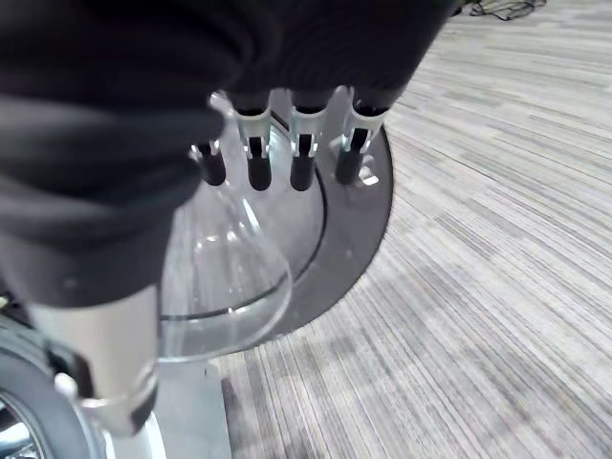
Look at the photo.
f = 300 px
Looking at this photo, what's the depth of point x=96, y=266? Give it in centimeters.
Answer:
6.4 centimeters.
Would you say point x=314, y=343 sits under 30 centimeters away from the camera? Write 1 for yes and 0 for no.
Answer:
0
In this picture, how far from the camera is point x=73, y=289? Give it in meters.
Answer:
0.065 meters.
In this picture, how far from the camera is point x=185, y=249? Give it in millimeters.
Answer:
265 millimeters.
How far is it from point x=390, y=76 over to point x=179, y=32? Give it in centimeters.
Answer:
5.6 centimeters.
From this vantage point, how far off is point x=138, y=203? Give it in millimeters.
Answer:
61 millimeters.
